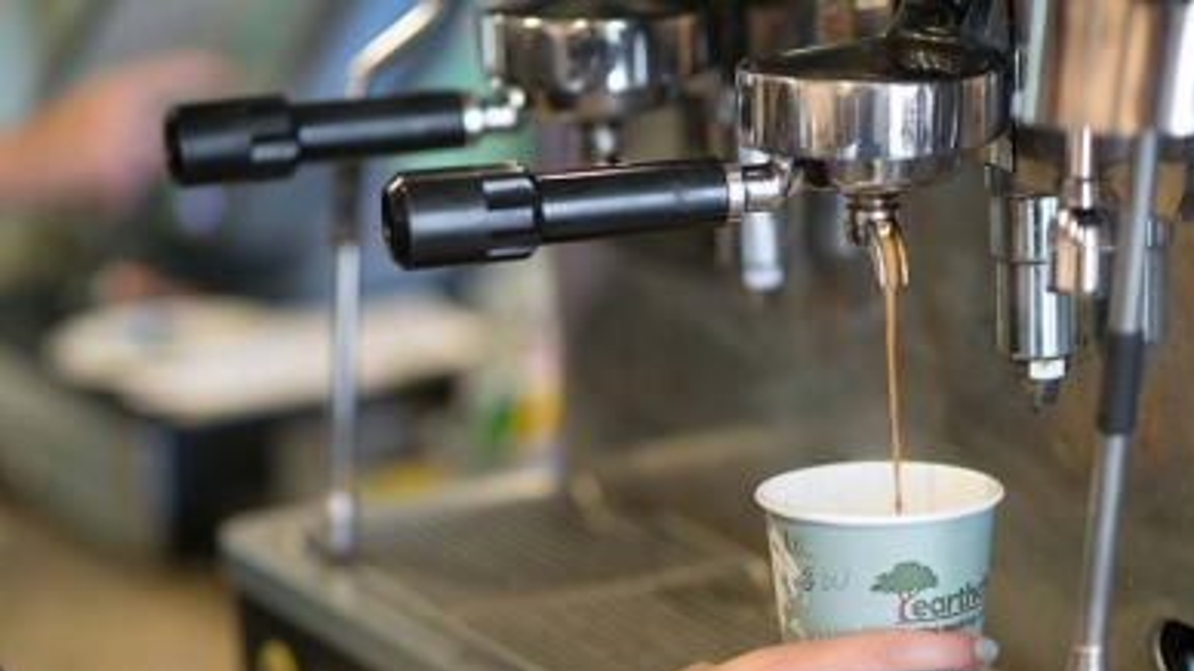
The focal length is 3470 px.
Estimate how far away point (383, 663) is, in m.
1.588
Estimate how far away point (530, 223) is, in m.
1.197
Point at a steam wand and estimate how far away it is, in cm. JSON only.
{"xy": [1112, 454], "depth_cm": 110.1}
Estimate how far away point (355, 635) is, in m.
1.612
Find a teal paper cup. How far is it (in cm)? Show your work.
Location: (881, 552)
Edge pixels: (770, 540), (986, 561)
Apparent size = √((986 - 770)² + (561 - 540)²) = 217 px
Physical size ≈ 7.7 cm
Depth = focal length × physical size / apparent size = 3470 × 7.7 / 217 = 123.1 cm
